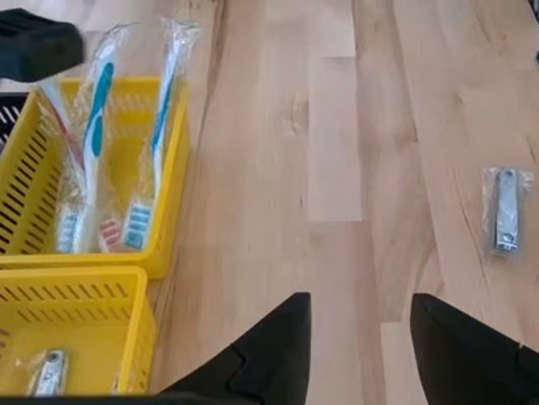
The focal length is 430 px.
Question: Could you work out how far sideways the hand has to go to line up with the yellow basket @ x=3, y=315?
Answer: Left by 20.6 cm

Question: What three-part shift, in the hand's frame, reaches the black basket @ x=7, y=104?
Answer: Left by 24.6 cm, up by 4.4 cm and forward by 23.1 cm

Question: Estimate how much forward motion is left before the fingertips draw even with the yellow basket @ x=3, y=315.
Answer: 12.8 cm

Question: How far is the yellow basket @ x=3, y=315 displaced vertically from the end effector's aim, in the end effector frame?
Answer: Down by 7.4 cm

